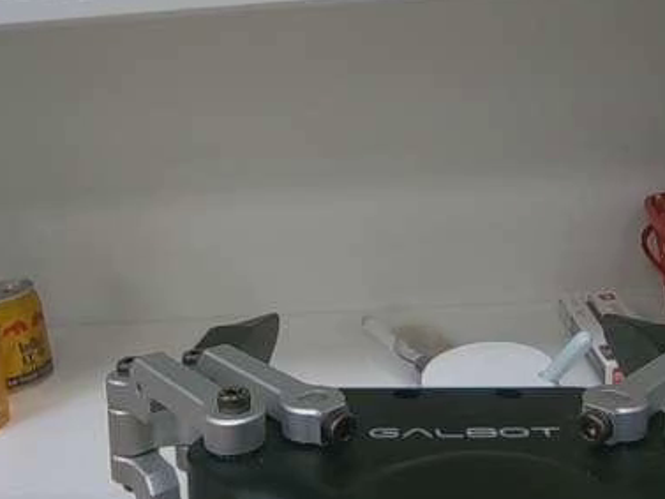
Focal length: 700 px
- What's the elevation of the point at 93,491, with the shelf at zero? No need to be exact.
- Measured up from the shelf, the point at 93,491 is at 0 in.
